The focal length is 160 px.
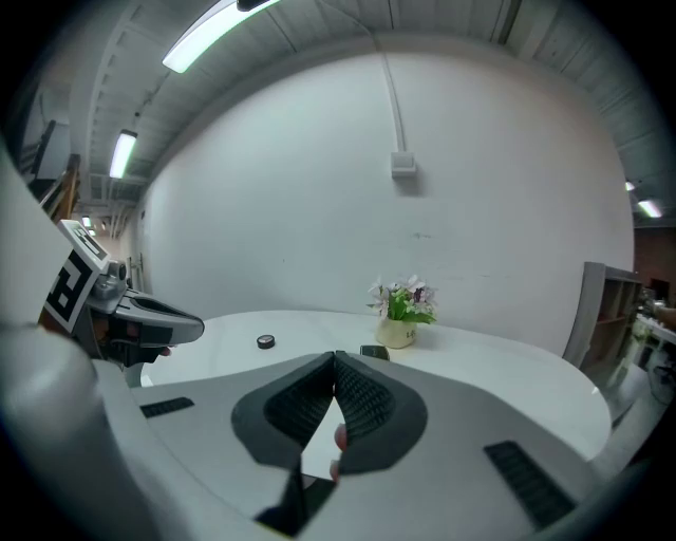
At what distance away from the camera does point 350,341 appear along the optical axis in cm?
42.5

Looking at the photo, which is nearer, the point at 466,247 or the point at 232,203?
the point at 466,247

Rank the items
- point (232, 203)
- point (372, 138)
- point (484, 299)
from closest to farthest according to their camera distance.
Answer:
point (484, 299)
point (372, 138)
point (232, 203)

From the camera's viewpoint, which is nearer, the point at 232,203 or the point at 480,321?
the point at 480,321

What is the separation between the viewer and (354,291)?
621mm

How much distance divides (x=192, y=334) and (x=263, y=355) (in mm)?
251

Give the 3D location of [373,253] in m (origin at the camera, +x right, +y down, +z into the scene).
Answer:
(0.135, -0.069, 0.582)

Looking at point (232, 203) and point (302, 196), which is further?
point (232, 203)

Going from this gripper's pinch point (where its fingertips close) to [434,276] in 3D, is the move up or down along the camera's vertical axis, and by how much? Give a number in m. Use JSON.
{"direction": "up", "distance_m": 0.036}

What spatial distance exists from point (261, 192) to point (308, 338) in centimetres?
70.8

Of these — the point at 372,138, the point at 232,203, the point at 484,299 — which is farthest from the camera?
the point at 232,203

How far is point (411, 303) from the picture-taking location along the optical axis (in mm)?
323

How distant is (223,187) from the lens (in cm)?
79.1

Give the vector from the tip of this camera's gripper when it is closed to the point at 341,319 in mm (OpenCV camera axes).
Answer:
(24, 126, 471)

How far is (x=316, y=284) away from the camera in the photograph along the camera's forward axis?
66.7 centimetres

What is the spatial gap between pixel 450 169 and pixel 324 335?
2.388 ft

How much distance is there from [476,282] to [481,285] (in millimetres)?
23

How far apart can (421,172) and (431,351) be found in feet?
1.936

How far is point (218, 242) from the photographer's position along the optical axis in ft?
2.765

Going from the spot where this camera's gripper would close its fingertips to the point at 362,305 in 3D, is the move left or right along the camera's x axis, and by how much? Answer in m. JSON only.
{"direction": "right", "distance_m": 0.108}

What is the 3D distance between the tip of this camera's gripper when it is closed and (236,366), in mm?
333

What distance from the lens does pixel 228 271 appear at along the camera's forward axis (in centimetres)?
83.5

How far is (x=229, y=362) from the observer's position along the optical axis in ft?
0.992

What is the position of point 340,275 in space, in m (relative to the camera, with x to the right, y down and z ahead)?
(0.014, 0.015, 0.630)

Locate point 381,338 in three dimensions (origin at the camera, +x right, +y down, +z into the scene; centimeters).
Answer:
(11.9, 18.0, 40.0)

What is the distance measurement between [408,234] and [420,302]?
0.290 meters

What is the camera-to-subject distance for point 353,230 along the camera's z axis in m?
0.596
